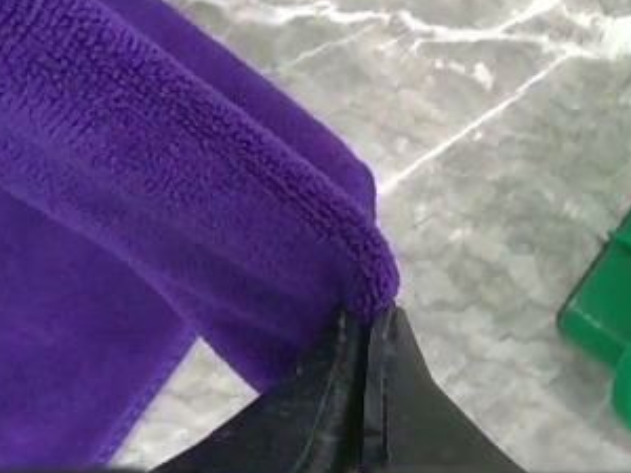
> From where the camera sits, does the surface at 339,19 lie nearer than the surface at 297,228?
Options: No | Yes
No
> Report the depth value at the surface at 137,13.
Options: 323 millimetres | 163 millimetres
163 millimetres
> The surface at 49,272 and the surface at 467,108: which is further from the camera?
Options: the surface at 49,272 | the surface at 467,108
the surface at 467,108
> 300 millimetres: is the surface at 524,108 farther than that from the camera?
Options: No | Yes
No
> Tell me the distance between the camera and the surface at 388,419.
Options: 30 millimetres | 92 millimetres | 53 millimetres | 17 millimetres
92 millimetres
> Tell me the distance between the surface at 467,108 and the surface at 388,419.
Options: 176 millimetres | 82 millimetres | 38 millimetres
176 millimetres
